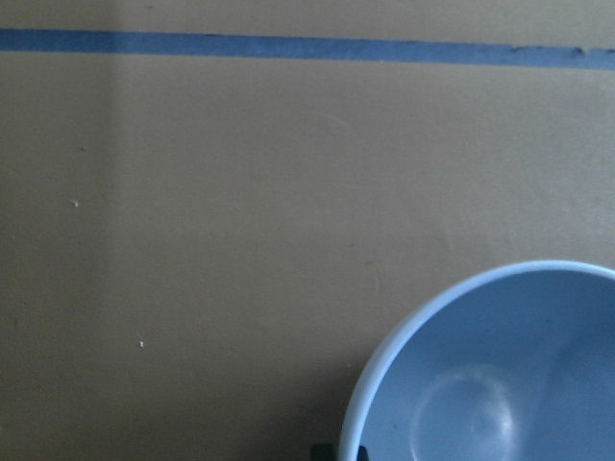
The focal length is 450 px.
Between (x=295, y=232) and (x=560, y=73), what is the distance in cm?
13.8

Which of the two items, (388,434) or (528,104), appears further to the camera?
(528,104)

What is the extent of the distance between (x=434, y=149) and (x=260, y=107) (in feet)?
0.250

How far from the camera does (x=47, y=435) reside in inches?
6.82

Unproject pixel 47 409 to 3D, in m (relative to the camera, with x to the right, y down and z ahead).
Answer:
(-0.102, 0.069, 0.174)

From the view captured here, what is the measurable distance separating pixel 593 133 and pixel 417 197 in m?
0.085

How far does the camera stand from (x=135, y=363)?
177 mm

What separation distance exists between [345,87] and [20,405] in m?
0.184

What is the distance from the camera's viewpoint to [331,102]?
191 millimetres

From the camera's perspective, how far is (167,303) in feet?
0.591

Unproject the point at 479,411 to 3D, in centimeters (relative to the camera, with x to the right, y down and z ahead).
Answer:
(6.8, 7.1, 17.7)

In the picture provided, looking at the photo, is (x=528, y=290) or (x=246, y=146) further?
(x=246, y=146)

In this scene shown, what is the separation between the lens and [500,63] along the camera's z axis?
0.197 meters

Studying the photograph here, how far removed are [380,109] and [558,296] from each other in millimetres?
102

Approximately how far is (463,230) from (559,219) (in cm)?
4.3

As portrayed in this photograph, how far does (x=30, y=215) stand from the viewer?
7.10 inches

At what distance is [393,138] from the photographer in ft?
0.627

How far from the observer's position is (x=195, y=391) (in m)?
0.178

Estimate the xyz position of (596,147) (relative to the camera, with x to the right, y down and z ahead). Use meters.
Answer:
(0.127, -0.038, 0.196)

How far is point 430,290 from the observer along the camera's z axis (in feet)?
0.611

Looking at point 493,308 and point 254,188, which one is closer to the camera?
point 493,308
